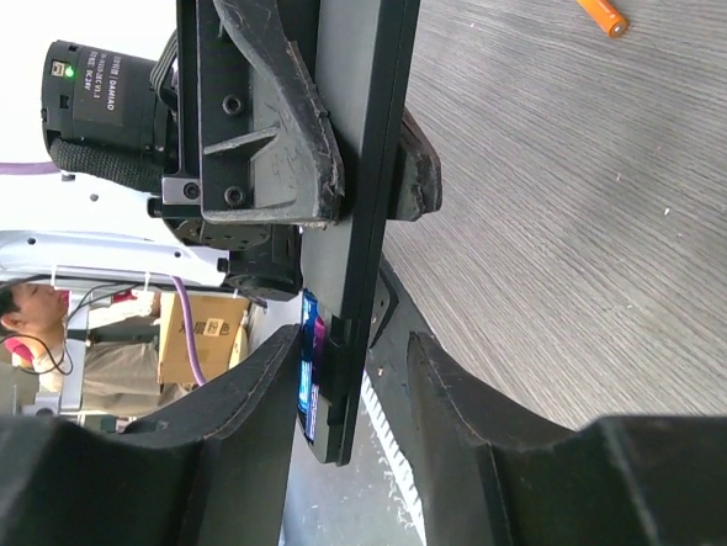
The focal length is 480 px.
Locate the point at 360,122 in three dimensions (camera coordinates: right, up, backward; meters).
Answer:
(-0.001, 0.031, -0.100)

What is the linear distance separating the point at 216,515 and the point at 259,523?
0.028 m

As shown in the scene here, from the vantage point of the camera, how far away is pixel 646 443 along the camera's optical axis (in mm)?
34

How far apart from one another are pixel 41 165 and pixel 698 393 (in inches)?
14.89

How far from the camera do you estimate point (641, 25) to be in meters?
0.253

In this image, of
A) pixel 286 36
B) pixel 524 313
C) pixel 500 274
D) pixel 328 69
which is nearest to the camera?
pixel 328 69

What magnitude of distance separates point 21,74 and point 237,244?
0.473 metres

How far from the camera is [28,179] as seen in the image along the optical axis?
295 mm

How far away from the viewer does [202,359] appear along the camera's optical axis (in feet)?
3.189

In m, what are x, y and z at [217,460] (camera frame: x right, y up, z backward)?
(-0.019, -0.024, -0.061)

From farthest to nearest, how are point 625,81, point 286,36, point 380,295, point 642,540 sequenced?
1. point 380,295
2. point 625,81
3. point 286,36
4. point 642,540

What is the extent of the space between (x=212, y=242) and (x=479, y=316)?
19.2cm

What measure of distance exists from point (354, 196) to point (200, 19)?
0.307 feet

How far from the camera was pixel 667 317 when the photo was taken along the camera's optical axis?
0.226 meters

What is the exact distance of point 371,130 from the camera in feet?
0.328

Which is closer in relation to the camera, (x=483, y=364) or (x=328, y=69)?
(x=328, y=69)

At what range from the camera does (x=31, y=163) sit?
298mm

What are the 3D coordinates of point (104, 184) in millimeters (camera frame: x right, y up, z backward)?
(-158, 54, -293)

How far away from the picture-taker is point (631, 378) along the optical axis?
0.784ft

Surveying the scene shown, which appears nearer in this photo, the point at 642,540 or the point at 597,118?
the point at 642,540

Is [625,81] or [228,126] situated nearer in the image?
[228,126]

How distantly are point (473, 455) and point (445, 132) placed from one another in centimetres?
37.9

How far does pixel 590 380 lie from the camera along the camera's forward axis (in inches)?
10.23
